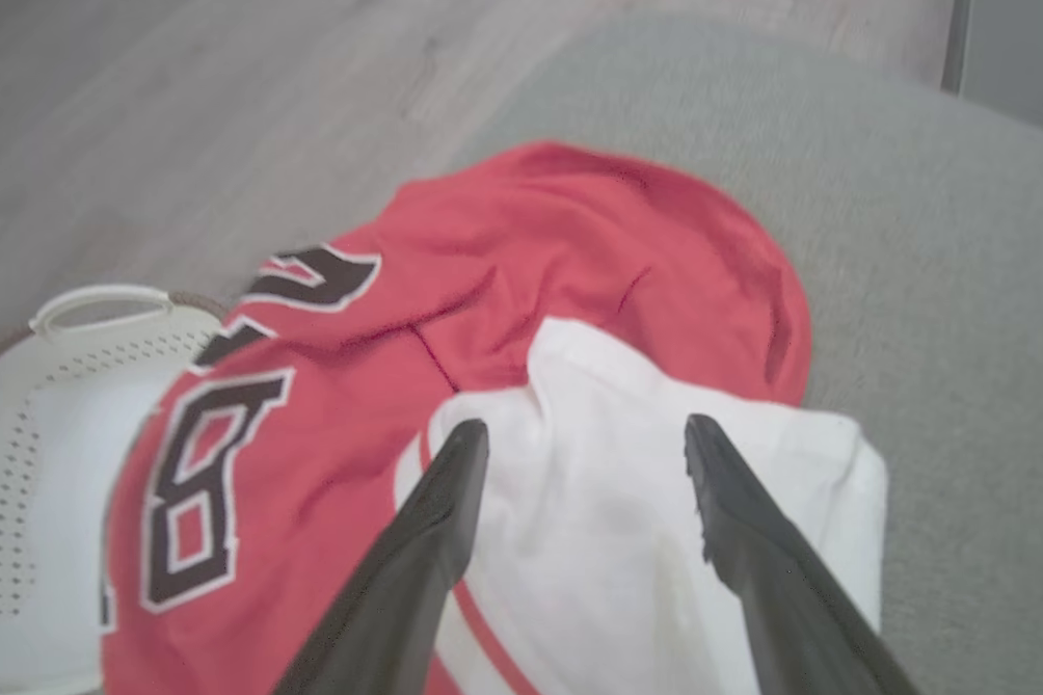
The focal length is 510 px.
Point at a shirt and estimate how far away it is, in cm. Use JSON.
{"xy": [585, 242], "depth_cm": 19.2}
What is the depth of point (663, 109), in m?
0.247
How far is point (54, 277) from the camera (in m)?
0.606
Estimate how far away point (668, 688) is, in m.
0.103
